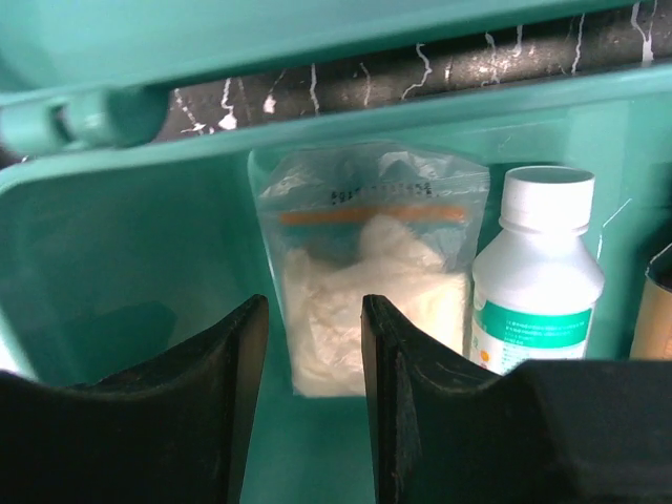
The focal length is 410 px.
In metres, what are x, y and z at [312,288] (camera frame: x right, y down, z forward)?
(-0.011, 0.014, 0.184)

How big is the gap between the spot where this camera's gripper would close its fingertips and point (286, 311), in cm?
4.9

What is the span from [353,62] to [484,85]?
5.2 cm

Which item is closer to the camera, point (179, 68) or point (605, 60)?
point (179, 68)

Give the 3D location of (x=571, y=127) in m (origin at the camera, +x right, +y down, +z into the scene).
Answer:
(0.091, -0.050, 0.159)

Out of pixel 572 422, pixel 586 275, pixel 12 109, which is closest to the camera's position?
pixel 572 422

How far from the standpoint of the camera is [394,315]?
0.118 metres

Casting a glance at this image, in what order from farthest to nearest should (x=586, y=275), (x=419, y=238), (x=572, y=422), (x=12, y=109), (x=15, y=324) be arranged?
(x=419, y=238), (x=586, y=275), (x=15, y=324), (x=12, y=109), (x=572, y=422)

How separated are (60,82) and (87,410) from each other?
69 millimetres

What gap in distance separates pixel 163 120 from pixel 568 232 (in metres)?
0.128

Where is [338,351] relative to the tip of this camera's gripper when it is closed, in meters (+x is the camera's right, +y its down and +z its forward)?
(0.009, 0.027, 0.039)

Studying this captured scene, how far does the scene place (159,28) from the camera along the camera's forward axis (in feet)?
0.240

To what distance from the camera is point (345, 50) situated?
0.209 feet

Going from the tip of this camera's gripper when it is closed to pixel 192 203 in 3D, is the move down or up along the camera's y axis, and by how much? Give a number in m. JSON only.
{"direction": "up", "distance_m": 0.035}

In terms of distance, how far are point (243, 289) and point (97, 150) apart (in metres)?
0.124

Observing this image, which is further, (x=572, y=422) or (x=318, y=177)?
(x=318, y=177)

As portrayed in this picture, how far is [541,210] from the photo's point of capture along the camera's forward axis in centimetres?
13.7

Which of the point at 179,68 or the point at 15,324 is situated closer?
the point at 179,68

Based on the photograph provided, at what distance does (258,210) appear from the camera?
188mm

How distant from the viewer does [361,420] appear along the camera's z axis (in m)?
0.211

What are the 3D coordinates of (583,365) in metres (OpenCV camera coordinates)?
(0.021, 0.009, 0.034)

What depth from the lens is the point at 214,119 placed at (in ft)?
0.606

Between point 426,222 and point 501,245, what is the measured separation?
1.15 inches

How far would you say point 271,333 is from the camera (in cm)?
20.7

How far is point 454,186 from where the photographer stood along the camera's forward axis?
161mm

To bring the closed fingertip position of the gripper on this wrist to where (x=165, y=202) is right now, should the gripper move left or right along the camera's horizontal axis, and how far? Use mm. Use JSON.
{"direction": "left", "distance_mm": 45}

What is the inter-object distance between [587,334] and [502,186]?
66mm
